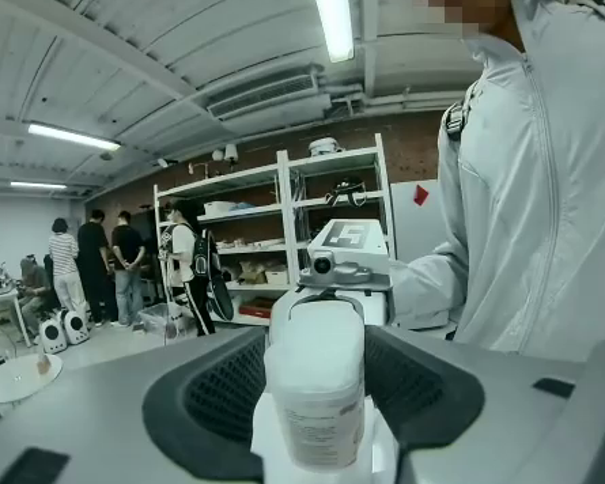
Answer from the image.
(1) Which is at less depth: pixel (142, 142) or pixel (159, 161)?
Solution: pixel (159, 161)
(2) Pixel (142, 191) vs pixel (337, 67): is the first one nearer the camera? True or false?
Solution: False.
(3) What's the camera depth reading for pixel (343, 113), in feet? Leave out the unit.
Solution: 8.0
(4) From where the camera sits, does pixel (214, 98) lie nearer than pixel (239, 143)? True or false?
Solution: True.
(5) How far off is pixel (343, 113) from pixel (142, 191), in feet? Leave out the unit.
Solution: 14.0
